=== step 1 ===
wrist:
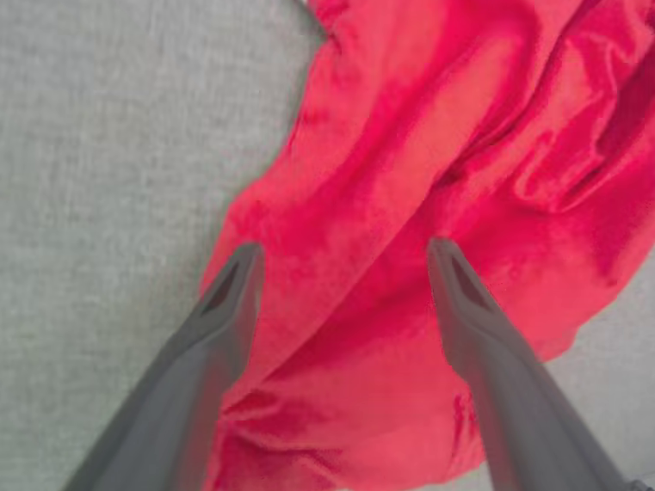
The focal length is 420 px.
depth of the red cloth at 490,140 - 153 mm
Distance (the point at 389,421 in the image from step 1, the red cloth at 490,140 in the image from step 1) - 108 mm
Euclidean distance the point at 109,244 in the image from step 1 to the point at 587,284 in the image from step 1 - 177 mm
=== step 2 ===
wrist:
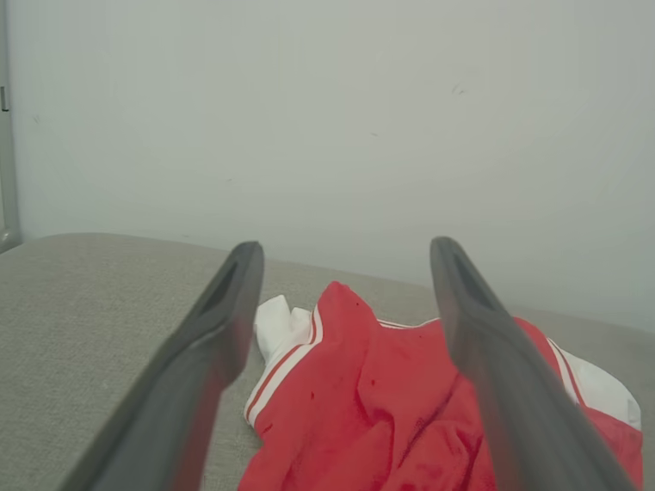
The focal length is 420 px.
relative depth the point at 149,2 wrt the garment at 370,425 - 299 mm
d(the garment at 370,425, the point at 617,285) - 623 mm
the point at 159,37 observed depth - 601 mm
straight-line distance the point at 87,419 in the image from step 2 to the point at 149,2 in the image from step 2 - 551 mm
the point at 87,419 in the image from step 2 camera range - 277 mm
